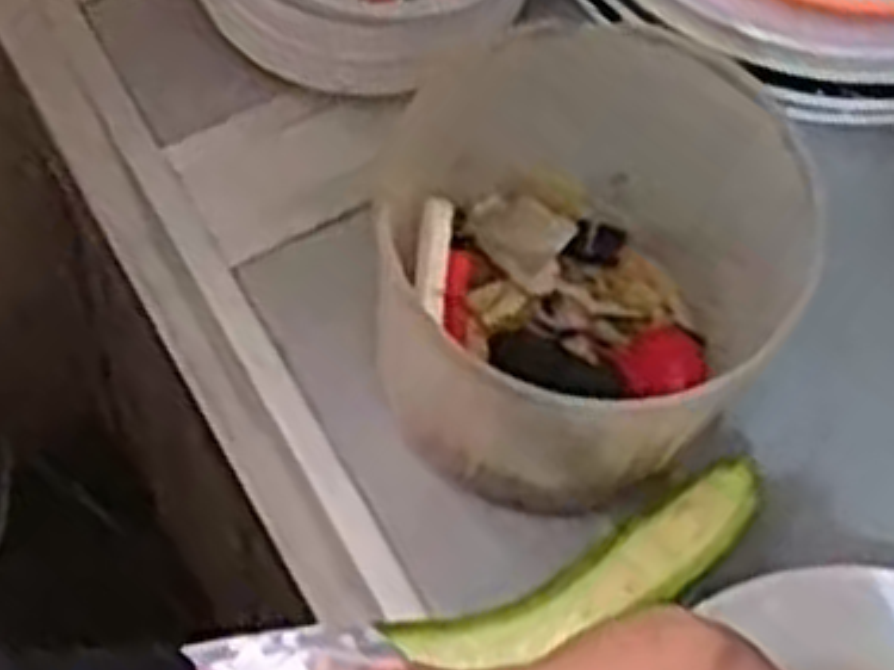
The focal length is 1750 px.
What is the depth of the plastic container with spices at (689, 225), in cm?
65.4
